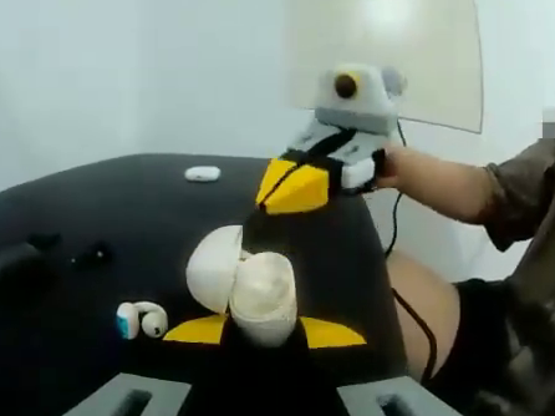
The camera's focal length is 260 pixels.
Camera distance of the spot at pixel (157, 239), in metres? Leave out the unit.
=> 0.214
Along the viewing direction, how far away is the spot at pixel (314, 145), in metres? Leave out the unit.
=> 0.221
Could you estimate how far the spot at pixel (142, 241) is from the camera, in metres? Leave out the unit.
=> 0.208
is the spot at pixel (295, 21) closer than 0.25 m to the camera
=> nope
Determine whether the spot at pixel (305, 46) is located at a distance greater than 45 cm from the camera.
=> yep
